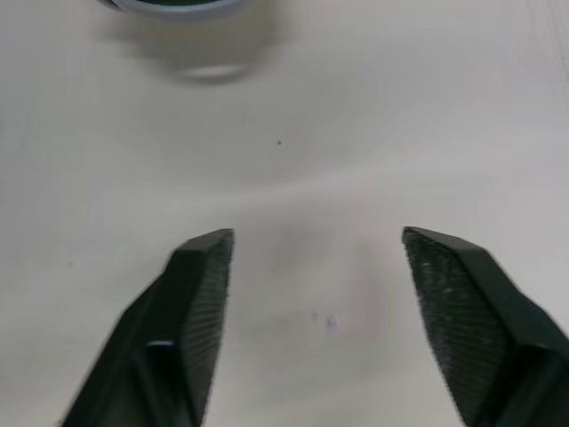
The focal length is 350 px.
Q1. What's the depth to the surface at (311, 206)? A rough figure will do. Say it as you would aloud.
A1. thirteen centimetres

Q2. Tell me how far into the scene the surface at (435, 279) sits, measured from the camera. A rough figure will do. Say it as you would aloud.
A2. eight centimetres

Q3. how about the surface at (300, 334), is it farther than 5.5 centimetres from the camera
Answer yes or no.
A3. yes

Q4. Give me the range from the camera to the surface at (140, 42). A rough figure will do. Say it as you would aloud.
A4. thirteen centimetres

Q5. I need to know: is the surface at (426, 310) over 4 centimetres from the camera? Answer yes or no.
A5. yes

